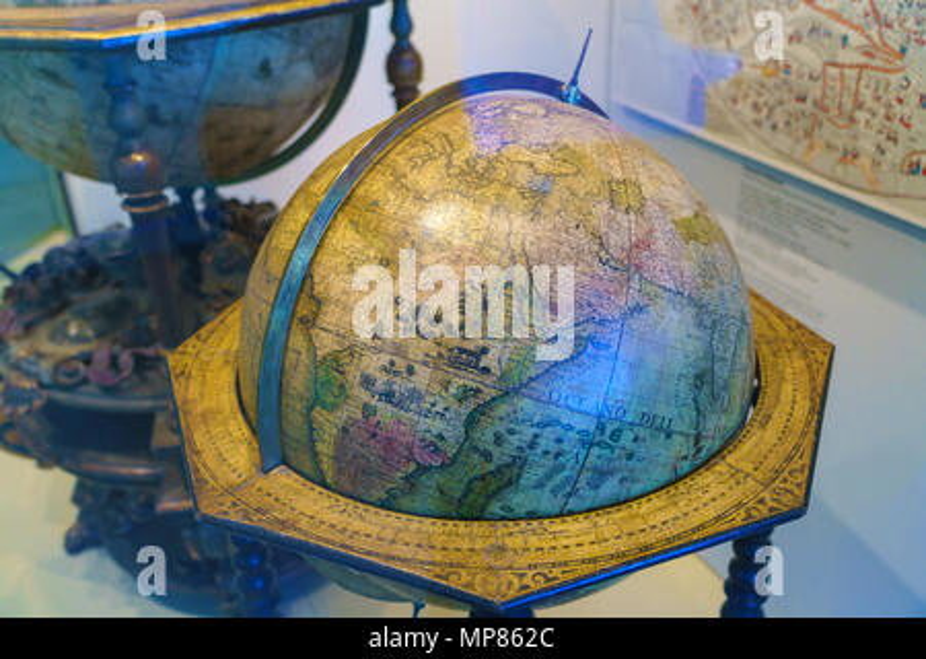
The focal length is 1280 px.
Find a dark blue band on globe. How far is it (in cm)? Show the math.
Location: (332, 209)
Endpoints: (258, 435), (501, 73)
Span in the image = √((501 − 258)² + (435 − 73)²) = 436 px
Real span ≈ 32.9 cm
Distance = focal length × real span ÷ span in the image = 1280 × 32.9 ÷ 436 = 96.6 cm
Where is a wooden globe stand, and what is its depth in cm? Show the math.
Location: (527, 542)
Endpoints: (194, 493), (805, 487)
Span in the image = √((805 − 194)² + (493 − 487)²) = 611 px
Real span ≈ 44.8 cm
Distance = focal length × real span ÷ span in the image = 1280 × 44.8 ÷ 611 = 93.9 cm
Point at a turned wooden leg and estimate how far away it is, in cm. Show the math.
Location: (145, 200)
Endpoints: (114, 56), (175, 344)
Span in the image = √((175 − 114)² + (344 − 56)²) = 294 px
Real span ≈ 28.7 cm
Distance = focal length × real span ÷ span in the image = 1280 × 28.7 ÷ 294 = 125.0 cm
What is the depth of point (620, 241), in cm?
92.5
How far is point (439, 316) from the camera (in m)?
0.90
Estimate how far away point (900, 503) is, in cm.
128.8
